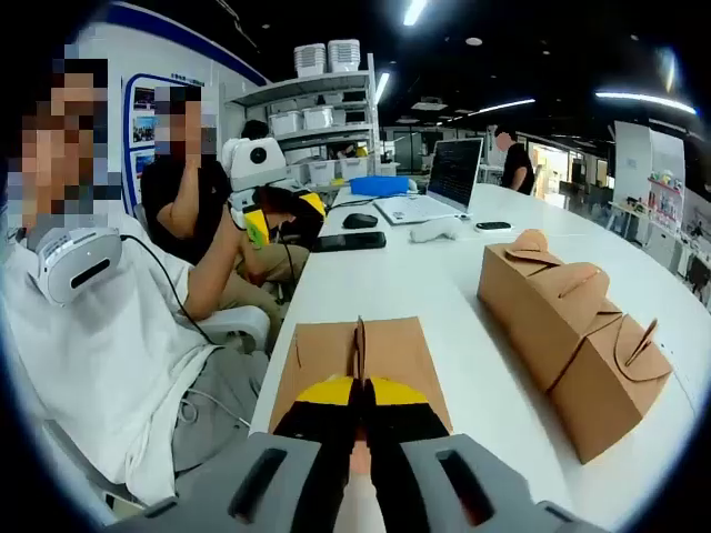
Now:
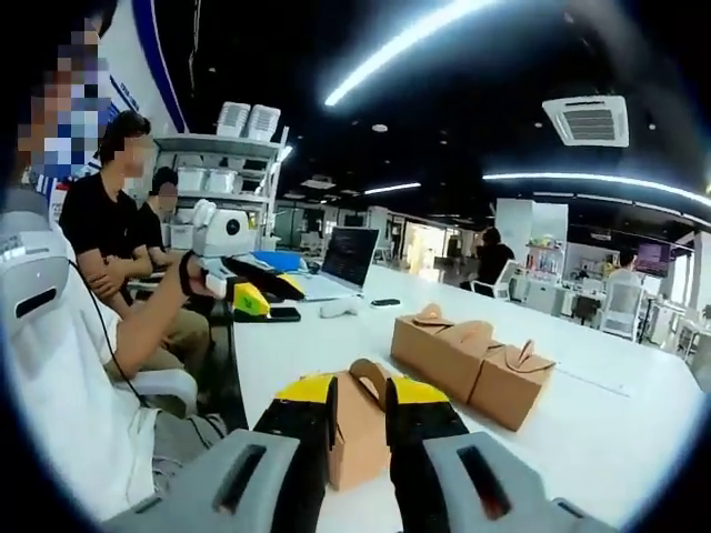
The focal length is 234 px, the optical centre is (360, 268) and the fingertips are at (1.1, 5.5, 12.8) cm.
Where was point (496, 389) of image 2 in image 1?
[587, 394]
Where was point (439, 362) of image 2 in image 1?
[529, 320]
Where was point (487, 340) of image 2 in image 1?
[599, 299]
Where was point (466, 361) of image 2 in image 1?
[561, 330]
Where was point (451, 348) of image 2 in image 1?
[545, 303]
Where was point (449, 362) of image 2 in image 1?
[541, 324]
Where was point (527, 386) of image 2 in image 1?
[625, 409]
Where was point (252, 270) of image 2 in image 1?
[283, 195]
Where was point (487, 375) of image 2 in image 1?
[581, 366]
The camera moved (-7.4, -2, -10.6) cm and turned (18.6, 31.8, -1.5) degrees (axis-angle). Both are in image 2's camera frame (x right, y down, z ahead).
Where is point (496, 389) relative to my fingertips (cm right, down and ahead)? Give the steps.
Match in image 1: (587, 394)
Lens distortion: too large to triangulate
Estimated depth ≈ 24.9 cm
Right of the camera ≈ 18.4 cm
Down from the camera ≈ 16.5 cm
From the fingertips = (right, down, depth) − fingertips = (18.4, 16.5, 24.9) − (1.1, 5.5, 12.8) = (17.3, 11.0, 12.1) cm
Between the fingers? no
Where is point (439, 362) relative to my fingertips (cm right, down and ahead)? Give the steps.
Match in image 1: (529, 320)
Lens distortion: too large to triangulate
Estimated depth ≈ 33.6 cm
Right of the camera ≈ 12.5 cm
Down from the camera ≈ 14.9 cm
From the fingertips = (right, down, depth) − fingertips = (12.5, 14.9, 33.6) − (1.1, 5.5, 12.8) = (11.4, 9.4, 20.8) cm
Between the fingers? no
